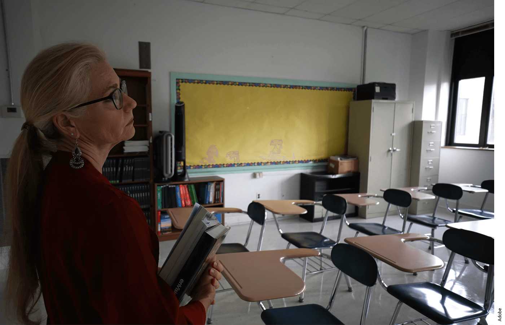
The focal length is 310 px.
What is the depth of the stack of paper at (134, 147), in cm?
402.7
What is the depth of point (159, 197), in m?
4.12
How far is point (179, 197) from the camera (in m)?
4.23
